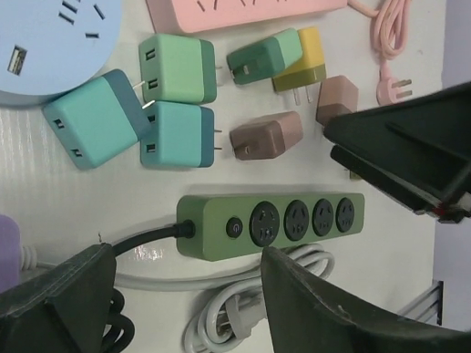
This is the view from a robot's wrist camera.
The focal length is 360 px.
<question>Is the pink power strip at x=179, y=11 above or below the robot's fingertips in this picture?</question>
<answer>Above.</answer>
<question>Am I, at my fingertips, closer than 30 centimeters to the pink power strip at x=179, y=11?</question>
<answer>Yes.</answer>
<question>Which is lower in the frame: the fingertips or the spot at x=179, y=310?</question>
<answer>The spot at x=179, y=310.</answer>
